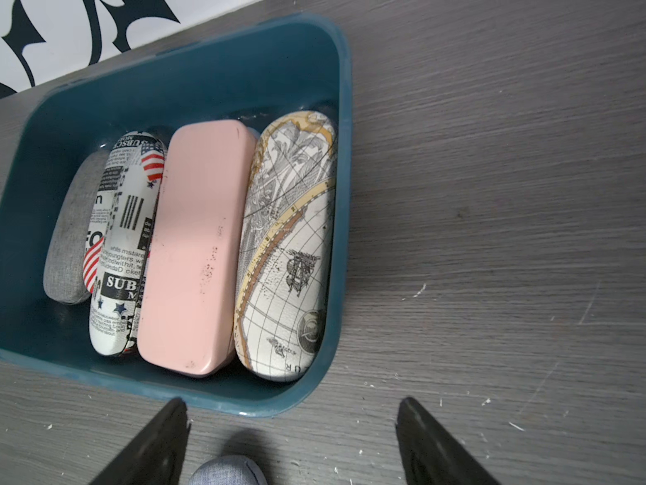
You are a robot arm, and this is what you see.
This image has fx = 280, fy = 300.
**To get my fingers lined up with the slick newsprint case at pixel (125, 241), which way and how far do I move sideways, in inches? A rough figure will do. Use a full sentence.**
The horizontal offset in the image from the tool tip to the slick newsprint case at pixel (125, 241) is 5 inches left.

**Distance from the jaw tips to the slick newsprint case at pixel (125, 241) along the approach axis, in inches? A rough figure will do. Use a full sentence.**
Ignoring sideways offset, the slick newsprint case at pixel (125, 241) is ahead of the fingertips along the gripper's axis by 5 inches.

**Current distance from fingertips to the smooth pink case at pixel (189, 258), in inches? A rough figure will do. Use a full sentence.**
The distance from the fingertips to the smooth pink case at pixel (189, 258) is 5 inches.

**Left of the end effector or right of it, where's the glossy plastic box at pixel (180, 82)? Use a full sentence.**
To grasp the glossy plastic box at pixel (180, 82), the jaws have to slide left.

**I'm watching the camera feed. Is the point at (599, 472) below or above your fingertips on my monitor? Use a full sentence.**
In the image, the point at (599, 472) is below the fingertips.

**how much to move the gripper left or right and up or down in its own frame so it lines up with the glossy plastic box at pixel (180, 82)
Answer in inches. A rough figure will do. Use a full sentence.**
The alignment correction needed for the glossy plastic box at pixel (180, 82) in the end effector's frame is 4 inches left and 4 inches up.

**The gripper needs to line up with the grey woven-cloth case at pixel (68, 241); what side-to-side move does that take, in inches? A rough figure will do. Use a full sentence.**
Laterally, the grey woven-cloth case at pixel (68, 241) lies away from the gripper tips by 9 inches left.

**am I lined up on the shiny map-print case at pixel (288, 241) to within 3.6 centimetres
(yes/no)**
yes

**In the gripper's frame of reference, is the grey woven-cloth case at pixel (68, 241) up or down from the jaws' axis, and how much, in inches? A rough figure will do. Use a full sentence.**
In the gripper frame, the vertical correction needed to align with the grey woven-cloth case at pixel (68, 241) is 1 inch down.

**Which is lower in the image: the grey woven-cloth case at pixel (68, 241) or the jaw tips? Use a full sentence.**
The jaw tips are lower in the image.

